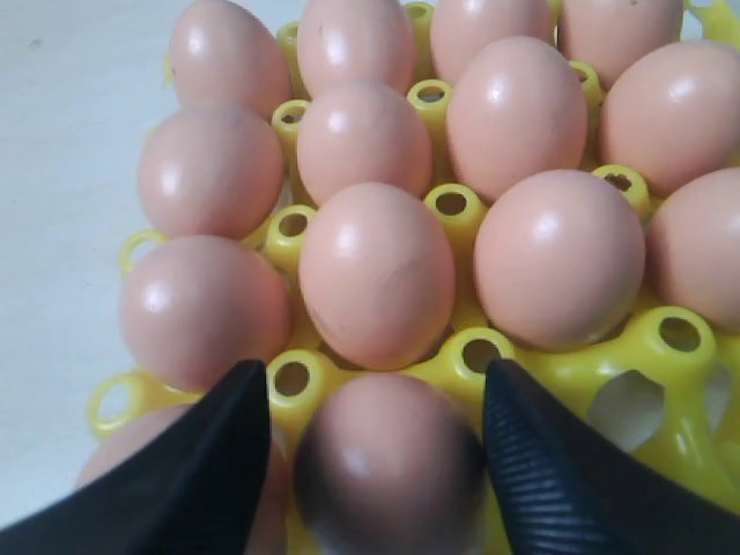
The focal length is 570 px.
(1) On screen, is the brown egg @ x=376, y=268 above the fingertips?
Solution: yes
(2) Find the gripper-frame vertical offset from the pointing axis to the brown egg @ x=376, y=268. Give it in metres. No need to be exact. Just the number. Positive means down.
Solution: -0.02
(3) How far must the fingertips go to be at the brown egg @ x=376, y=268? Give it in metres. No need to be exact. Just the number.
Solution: 0.03
